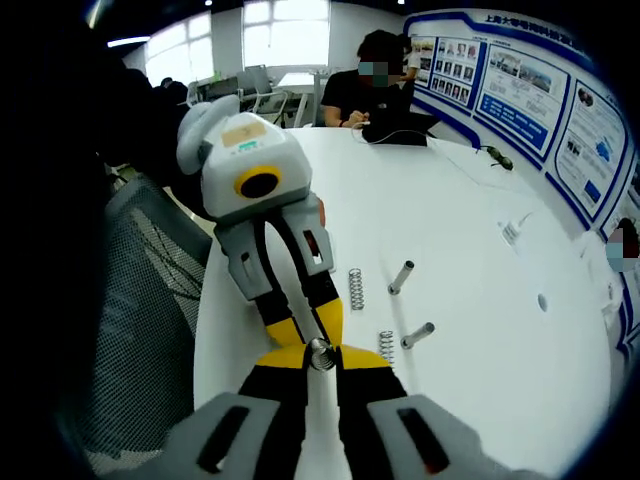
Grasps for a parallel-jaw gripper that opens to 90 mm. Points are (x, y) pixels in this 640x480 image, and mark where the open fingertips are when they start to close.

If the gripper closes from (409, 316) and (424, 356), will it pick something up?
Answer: Yes

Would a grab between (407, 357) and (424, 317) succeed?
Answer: Yes

